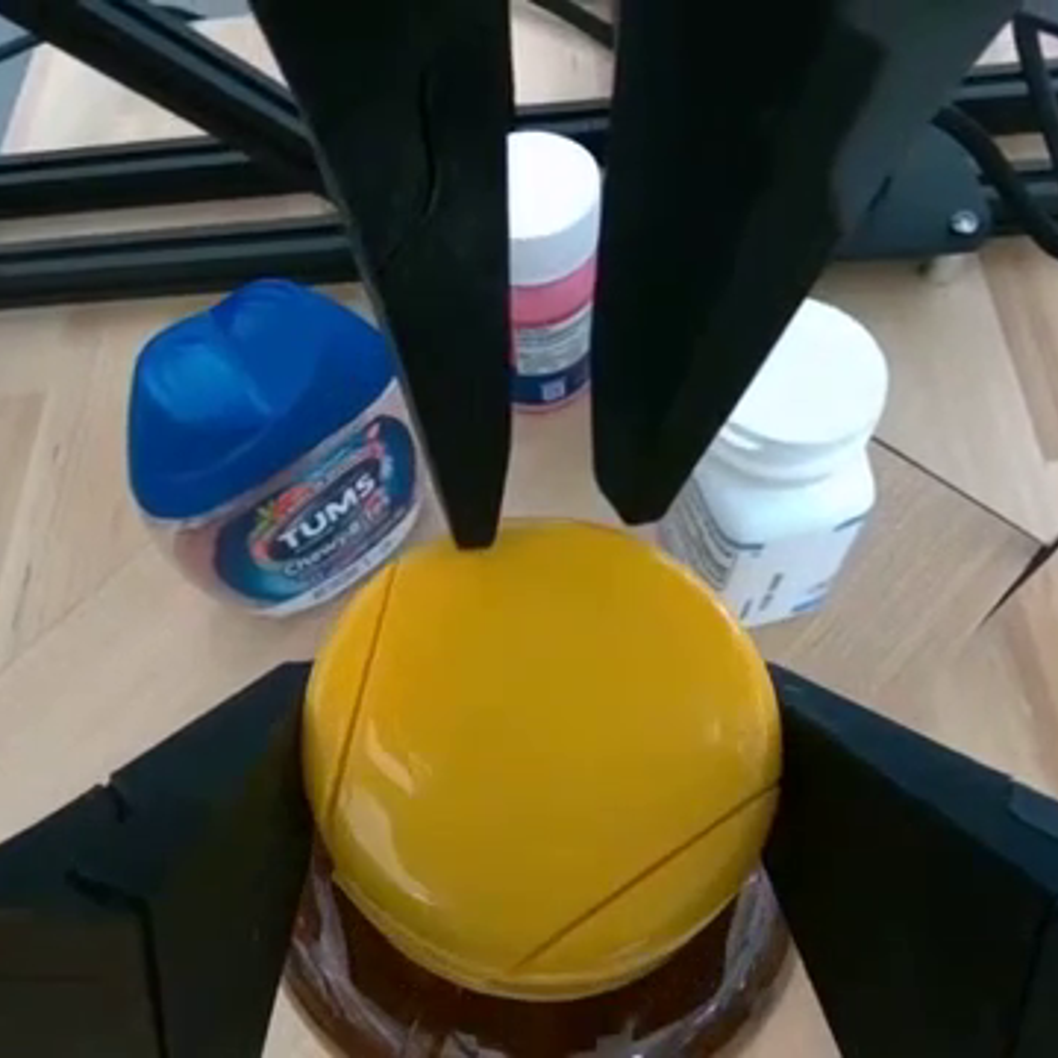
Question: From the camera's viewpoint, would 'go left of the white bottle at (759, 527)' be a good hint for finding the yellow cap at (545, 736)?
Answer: yes

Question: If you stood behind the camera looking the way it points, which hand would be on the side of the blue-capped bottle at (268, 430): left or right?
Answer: left

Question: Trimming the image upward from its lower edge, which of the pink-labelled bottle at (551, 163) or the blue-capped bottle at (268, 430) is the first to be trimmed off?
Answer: the blue-capped bottle

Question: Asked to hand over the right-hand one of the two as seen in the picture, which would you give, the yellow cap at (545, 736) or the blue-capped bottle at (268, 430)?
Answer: the yellow cap

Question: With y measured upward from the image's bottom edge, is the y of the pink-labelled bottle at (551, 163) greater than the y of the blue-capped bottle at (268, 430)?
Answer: yes

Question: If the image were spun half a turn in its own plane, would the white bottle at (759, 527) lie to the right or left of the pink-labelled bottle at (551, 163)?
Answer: left

